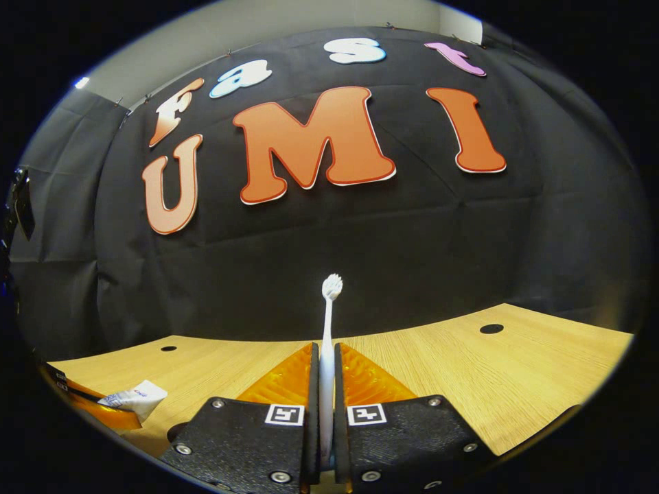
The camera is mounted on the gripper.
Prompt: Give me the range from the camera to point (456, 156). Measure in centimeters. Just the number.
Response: 43.6

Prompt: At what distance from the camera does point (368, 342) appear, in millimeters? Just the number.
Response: 462

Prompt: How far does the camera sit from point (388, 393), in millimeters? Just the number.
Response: 75

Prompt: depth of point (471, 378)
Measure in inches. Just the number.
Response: 8.5

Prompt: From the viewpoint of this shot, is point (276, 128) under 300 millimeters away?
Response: No.

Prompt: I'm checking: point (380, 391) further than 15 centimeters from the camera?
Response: No.

